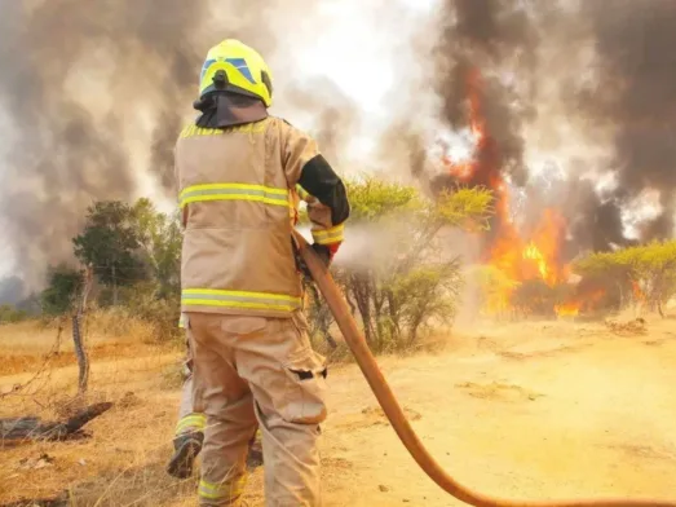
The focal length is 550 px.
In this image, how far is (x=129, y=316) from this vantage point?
1553cm

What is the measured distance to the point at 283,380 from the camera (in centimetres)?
238

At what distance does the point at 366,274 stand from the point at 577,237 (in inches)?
704

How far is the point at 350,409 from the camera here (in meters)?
5.98

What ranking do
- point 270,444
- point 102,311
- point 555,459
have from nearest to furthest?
point 270,444 → point 555,459 → point 102,311

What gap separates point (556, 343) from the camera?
10.7 metres

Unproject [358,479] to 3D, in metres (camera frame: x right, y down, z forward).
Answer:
(0.14, 1.50, 3.68)

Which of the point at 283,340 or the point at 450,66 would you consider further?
the point at 450,66

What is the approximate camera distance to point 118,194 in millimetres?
23022

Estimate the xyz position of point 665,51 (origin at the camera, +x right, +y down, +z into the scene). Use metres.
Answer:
(13.83, -8.56, 22.60)

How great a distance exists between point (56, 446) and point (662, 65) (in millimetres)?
25887

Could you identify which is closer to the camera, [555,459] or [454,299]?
[555,459]

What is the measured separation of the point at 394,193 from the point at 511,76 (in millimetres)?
17544

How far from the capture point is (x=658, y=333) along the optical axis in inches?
440

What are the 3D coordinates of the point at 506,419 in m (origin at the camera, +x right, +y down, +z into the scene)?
(1.58, 1.56, 5.11)

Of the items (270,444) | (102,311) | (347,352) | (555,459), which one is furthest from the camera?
(102,311)

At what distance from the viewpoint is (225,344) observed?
2.48m

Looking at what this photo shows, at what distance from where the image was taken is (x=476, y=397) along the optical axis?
6.05 meters

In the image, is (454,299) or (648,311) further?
(648,311)

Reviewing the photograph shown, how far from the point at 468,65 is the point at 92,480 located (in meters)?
24.9

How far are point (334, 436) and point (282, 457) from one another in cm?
263

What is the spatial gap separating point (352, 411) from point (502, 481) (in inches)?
96.6

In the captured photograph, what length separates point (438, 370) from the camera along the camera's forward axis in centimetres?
833
